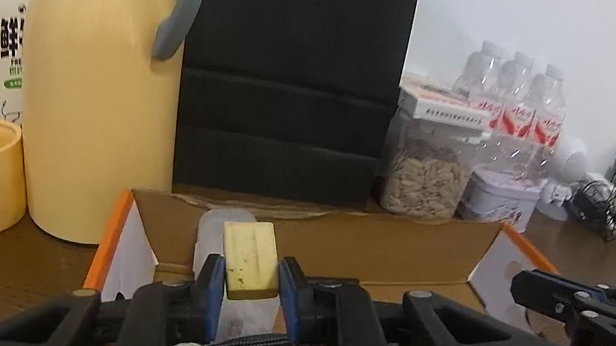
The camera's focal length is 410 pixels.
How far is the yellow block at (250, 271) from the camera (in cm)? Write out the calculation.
Actual size ≈ 2.9 cm
Edge pixels: (249, 222), (251, 299)
Size in the image = sqrt((251 - 249)^2 + (299 - 222)^2) = 77 px
Distance from the camera = focal length * actual size / size in the image = 410 * 2.9 / 77 = 15.4 cm
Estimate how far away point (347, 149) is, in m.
0.45
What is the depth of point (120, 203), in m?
0.26
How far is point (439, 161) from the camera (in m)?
0.44
